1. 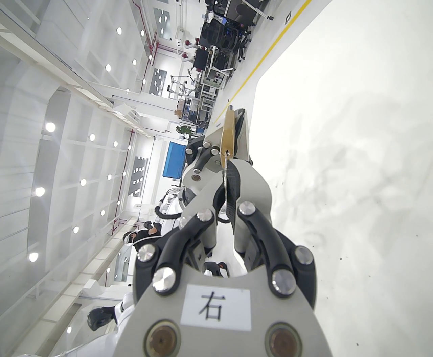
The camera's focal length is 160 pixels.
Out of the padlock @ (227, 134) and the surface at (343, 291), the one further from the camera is the surface at (343, 291).
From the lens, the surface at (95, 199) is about 15.4ft away.
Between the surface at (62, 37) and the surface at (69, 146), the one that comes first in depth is the surface at (62, 37).
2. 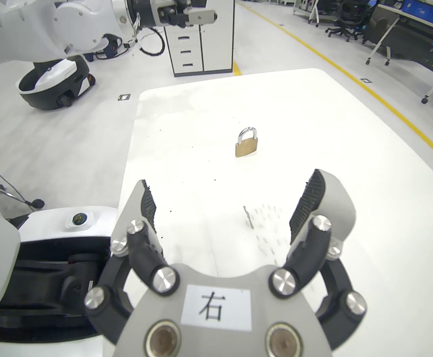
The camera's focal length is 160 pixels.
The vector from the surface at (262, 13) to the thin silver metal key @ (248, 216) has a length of 18.2ft.
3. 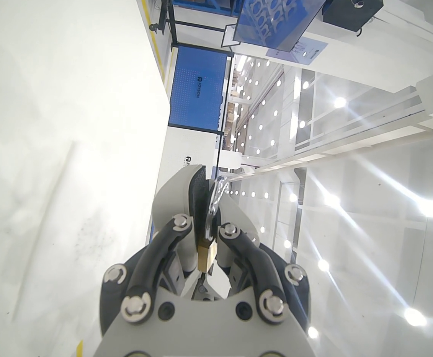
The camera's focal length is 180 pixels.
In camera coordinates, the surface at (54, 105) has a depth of 0.5ft.
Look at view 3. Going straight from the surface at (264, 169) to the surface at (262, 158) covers 1.8ft.
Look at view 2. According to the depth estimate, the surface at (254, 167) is 1.0ft from the camera.
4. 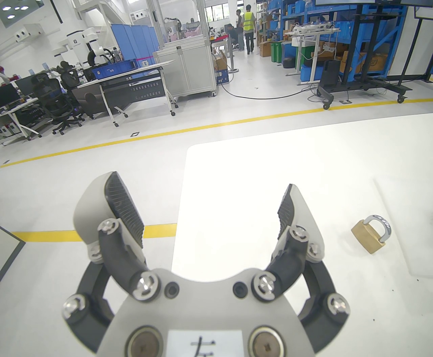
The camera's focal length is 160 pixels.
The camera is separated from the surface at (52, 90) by 9.5ft.
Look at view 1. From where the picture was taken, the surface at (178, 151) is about 6.7ft away.
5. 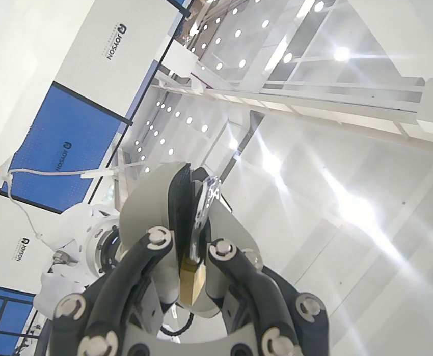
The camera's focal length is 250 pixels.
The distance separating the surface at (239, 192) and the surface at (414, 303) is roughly 17.7ft.
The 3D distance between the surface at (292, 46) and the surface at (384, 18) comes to 16.8ft.
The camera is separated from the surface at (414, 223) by 16.2ft.
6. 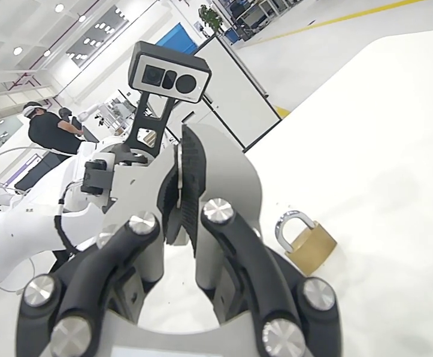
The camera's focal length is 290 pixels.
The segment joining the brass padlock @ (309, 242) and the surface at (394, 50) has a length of 1.3ft.
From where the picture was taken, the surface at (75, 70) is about 17.2ft away.
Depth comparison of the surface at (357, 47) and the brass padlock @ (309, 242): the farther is the surface at (357, 47).
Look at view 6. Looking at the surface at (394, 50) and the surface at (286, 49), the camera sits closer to the surface at (394, 50).
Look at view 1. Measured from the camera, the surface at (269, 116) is 1.4ft away.
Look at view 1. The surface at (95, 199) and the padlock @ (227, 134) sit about 19.6ft from each other.
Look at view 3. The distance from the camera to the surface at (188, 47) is 10.8ft.
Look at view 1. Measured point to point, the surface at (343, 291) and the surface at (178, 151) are 6.6ft apart.
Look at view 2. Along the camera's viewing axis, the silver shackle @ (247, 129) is 0.9ft out.
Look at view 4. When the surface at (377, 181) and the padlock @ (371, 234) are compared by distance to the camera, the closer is the padlock @ (371, 234).
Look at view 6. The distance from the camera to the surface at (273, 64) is 12.2ft.
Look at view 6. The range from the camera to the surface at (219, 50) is 6.8ft.
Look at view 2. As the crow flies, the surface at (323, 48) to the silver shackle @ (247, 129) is 11.4ft.
